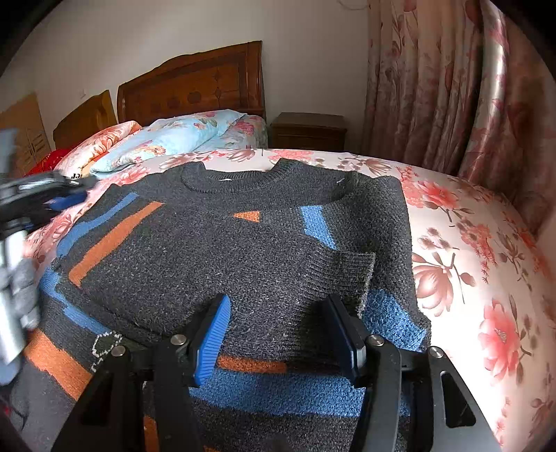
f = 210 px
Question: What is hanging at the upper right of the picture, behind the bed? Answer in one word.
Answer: Curtain

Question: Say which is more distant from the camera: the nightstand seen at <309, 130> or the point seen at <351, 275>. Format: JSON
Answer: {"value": "nightstand"}

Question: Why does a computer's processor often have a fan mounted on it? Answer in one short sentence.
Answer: The fan carries heat away so the processor does not overheat.

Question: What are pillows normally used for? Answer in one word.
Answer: Sleeping

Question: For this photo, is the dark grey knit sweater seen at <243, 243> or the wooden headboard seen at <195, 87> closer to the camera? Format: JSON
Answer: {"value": "dark grey knit sweater"}

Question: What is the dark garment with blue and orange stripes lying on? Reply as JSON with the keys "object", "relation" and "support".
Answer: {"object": "dark striped garment", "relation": "on", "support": "bed with a floral sheet"}

